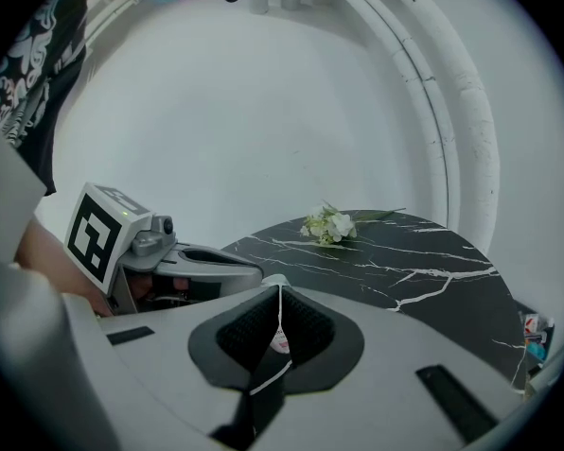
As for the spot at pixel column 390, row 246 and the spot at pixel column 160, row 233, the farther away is the spot at pixel column 390, row 246.
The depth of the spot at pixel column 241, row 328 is 2.5 inches.
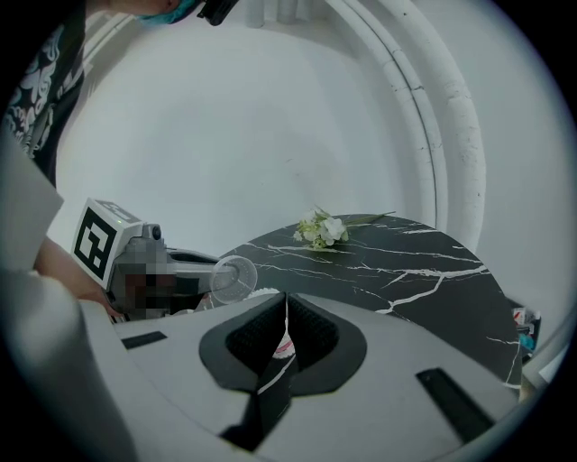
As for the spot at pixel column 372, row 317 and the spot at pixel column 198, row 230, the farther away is the spot at pixel column 198, row 230.
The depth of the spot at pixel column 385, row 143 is 22.2 inches.
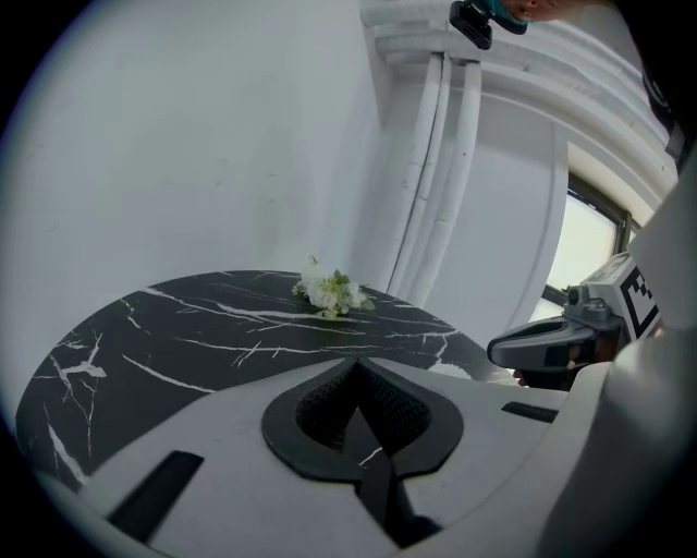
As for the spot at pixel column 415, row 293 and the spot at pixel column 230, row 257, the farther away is the spot at pixel column 415, row 293.
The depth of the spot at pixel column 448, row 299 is 31.6 inches.
